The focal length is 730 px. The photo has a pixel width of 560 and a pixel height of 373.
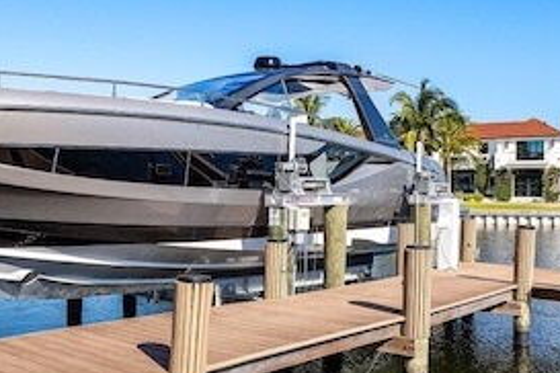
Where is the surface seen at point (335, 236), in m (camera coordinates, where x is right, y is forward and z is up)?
(0.94, 12.42, -0.86)

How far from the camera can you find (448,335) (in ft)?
42.6

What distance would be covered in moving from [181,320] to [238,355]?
1.36m

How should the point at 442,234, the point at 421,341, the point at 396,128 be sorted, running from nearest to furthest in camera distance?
1. the point at 421,341
2. the point at 442,234
3. the point at 396,128

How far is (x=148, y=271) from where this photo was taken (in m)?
11.8

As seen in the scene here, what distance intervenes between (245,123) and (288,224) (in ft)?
5.78

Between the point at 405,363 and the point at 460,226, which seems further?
the point at 460,226

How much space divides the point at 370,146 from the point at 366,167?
426 mm

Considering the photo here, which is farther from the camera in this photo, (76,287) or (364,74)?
(364,74)

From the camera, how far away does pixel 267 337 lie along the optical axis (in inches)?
298

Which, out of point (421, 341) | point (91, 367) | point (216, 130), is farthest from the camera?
point (216, 130)

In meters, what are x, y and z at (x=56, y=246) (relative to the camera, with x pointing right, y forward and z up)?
(-3.25, 10.50, -0.88)

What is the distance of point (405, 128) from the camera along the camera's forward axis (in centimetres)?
5280

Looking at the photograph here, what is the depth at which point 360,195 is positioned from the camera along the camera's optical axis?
14.7 m

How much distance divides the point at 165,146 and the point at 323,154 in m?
3.87

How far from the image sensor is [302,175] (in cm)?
1268

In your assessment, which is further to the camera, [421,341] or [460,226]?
[460,226]

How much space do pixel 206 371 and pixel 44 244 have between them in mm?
5228

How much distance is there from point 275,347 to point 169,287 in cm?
586

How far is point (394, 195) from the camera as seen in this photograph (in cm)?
1603

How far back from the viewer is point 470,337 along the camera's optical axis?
12.9m

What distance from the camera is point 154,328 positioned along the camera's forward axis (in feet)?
25.7

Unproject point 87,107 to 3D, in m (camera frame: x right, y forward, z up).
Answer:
(-2.59, 9.76, 1.06)
